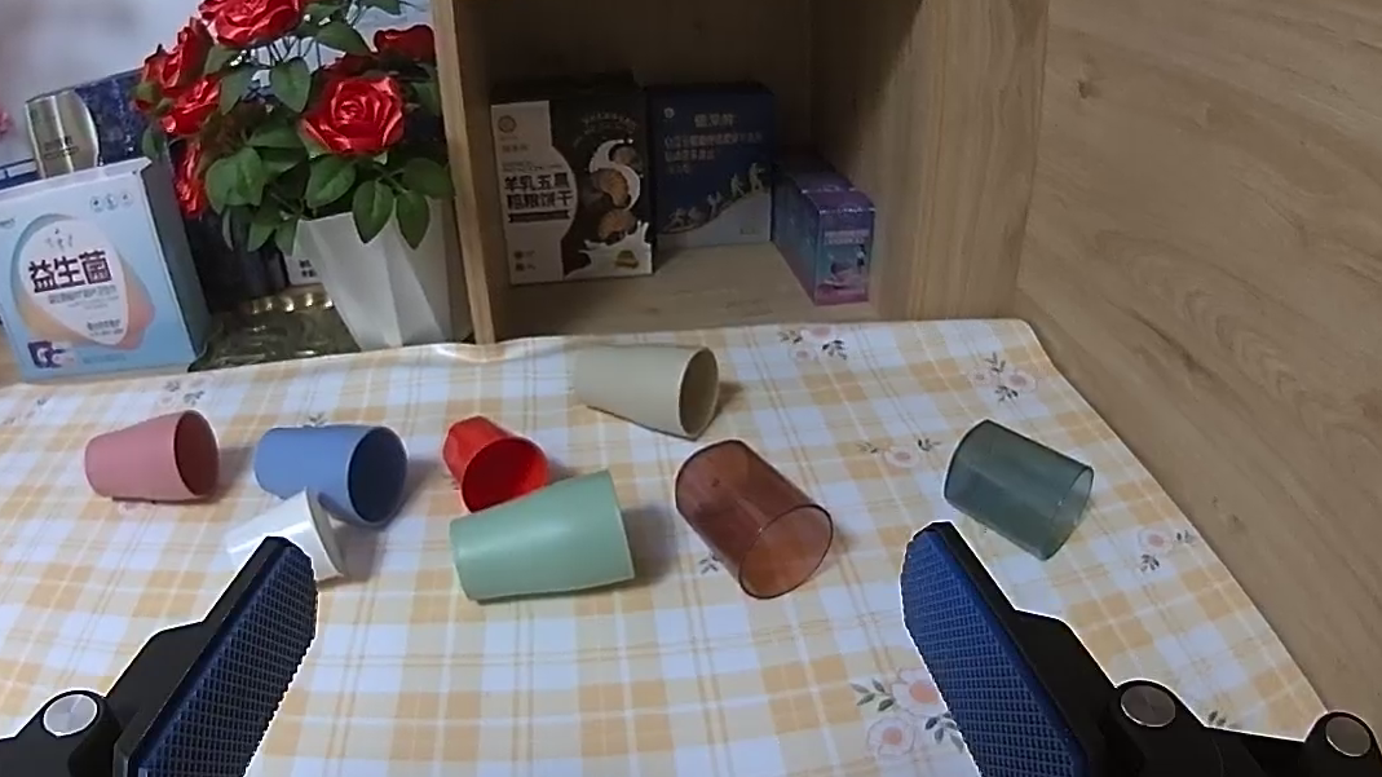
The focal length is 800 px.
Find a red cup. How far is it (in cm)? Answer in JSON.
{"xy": [495, 466], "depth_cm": 54.9}
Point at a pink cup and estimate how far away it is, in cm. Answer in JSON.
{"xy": [164, 459], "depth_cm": 54.1}
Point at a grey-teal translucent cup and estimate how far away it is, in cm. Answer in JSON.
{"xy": [1012, 482], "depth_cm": 47.4}
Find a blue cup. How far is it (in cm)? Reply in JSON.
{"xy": [352, 466], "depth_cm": 54.0}
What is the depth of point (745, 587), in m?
0.473
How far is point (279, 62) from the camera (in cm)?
57.1
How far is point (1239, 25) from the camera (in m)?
0.373
